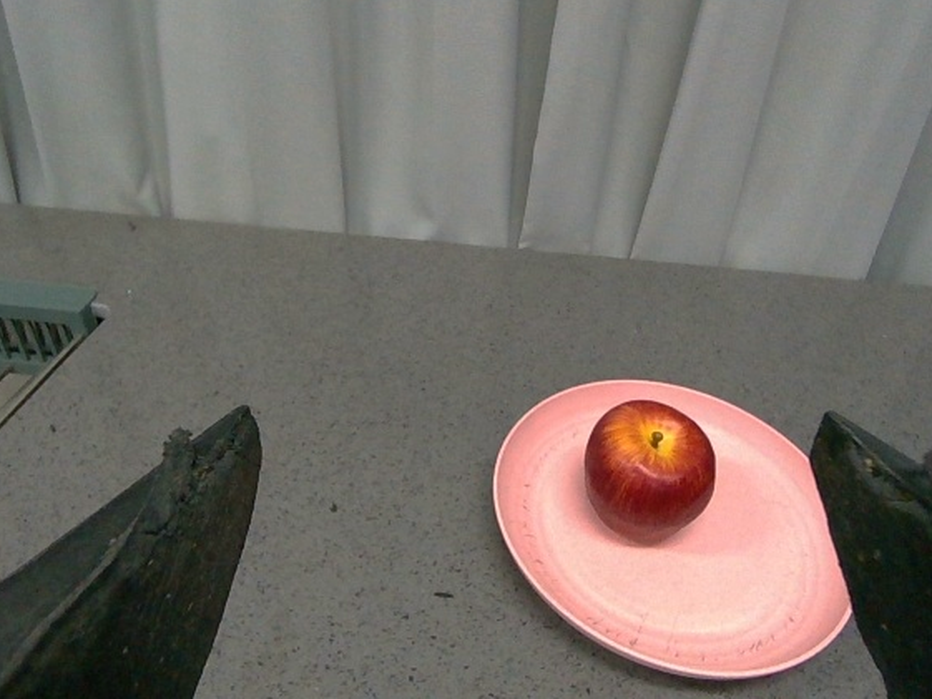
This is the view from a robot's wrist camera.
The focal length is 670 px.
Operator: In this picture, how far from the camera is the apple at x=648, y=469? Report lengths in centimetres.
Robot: 38.7 cm
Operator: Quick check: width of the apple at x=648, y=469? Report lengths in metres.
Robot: 0.076 m
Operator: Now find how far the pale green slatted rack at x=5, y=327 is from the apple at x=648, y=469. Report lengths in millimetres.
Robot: 611 mm
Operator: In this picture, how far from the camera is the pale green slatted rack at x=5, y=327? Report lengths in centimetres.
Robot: 63.5 cm
